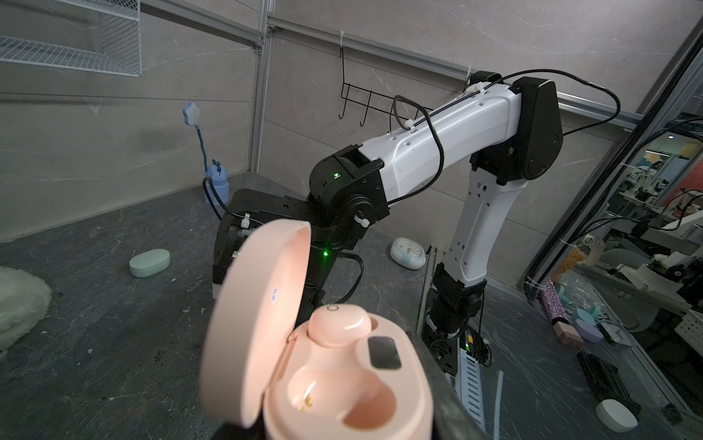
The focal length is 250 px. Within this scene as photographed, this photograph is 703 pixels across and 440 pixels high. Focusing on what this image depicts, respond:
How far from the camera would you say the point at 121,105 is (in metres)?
0.536

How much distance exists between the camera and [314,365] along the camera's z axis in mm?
70

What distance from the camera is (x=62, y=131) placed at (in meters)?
0.467

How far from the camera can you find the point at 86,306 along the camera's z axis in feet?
1.225

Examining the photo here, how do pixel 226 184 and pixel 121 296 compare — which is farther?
pixel 226 184

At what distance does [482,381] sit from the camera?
452 mm

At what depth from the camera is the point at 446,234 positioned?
31.14 inches

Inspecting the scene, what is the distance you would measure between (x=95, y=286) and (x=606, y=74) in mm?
1072

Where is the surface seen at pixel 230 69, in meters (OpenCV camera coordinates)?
(-0.369, -0.395, 0.747)

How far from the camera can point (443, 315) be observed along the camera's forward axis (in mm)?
493

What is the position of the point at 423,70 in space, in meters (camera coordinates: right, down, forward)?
(0.197, -0.352, 0.675)

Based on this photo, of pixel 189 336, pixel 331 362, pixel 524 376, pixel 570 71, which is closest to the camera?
pixel 331 362

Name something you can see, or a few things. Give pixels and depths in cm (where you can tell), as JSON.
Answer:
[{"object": "empty well", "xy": [334, 396]}, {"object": "seated earbud", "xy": [339, 323], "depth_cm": 7.9}]

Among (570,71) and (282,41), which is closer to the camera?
(570,71)

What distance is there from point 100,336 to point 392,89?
30.68 inches

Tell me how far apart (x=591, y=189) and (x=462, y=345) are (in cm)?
48.0

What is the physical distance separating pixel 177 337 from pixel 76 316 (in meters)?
0.143

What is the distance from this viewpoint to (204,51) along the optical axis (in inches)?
25.91
